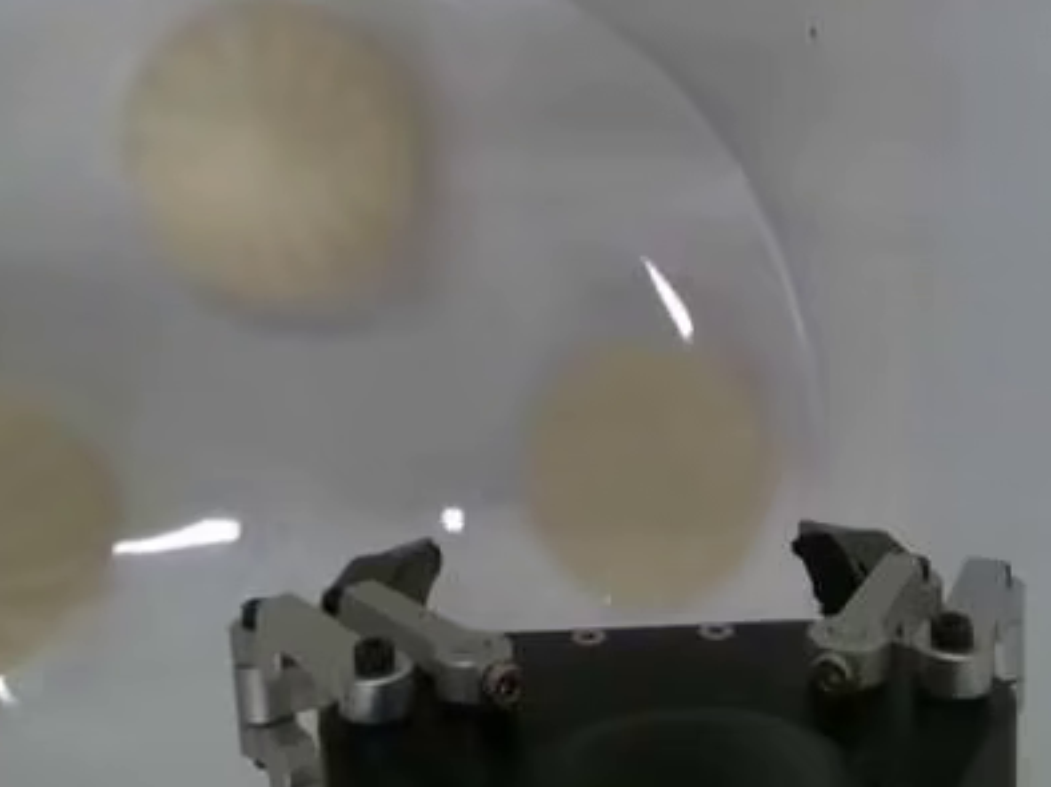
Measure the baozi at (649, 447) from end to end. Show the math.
Real span ≈ 8.6 cm
Opposite edges: (649, 348), (649, 604)
Span in the image = 604 - 348 = 256 px
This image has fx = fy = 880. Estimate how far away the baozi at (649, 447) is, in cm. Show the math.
Depth = focal length × real span / span in the image = 880 × 8.6 / 256 = 29.6 cm
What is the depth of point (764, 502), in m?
0.308
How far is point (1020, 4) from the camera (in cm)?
35.1
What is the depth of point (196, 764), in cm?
24.9
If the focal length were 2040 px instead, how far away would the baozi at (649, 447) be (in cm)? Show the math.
Depth = focal length × real span / span in the image = 2040 × 8.6 / 256 = 68.5 cm
